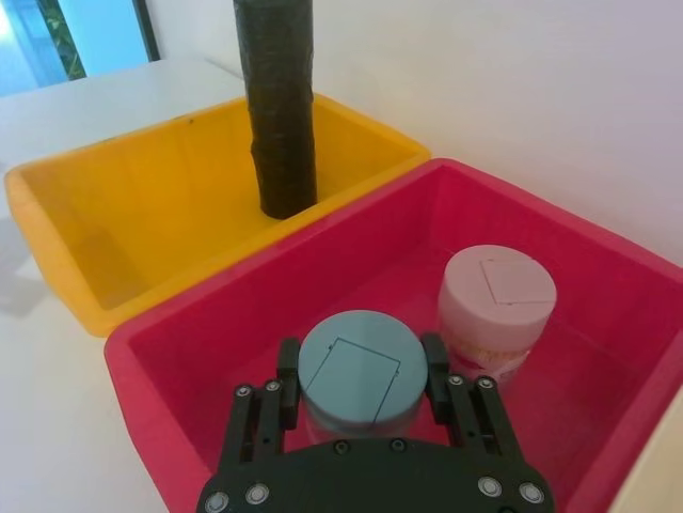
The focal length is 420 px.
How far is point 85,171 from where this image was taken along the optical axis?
0.968ft

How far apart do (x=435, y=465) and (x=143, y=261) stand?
0.271m

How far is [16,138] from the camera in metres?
0.440

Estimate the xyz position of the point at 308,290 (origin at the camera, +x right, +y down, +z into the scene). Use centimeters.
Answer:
(-2.1, 2.0, 24.9)

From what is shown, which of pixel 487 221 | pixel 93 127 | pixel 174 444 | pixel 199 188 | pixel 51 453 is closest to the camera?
pixel 174 444

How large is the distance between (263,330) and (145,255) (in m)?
0.133

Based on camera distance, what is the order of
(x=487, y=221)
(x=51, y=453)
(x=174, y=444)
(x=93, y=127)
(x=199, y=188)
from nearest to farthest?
(x=174, y=444) < (x=51, y=453) < (x=487, y=221) < (x=199, y=188) < (x=93, y=127)

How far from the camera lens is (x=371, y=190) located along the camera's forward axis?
26.3 cm

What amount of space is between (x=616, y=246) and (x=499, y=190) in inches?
2.82

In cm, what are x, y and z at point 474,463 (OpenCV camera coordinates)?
(3.3, 5.3, 10.6)

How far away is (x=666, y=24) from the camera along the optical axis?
0.713ft

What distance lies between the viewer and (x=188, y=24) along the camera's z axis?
23.08 inches

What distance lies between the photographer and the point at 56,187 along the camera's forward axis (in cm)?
28.7

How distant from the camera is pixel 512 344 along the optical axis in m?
0.179

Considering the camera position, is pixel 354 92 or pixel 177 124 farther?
pixel 354 92

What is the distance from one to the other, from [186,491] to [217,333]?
0.282 feet

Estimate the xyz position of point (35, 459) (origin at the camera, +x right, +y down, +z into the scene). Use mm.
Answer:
(-159, 104, 215)

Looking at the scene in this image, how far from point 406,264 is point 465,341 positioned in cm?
12.2

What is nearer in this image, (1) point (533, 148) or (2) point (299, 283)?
(2) point (299, 283)

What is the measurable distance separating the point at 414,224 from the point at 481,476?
0.208m

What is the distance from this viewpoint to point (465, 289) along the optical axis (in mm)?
184

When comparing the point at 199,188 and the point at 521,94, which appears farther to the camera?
the point at 199,188

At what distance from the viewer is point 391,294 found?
11.25 inches
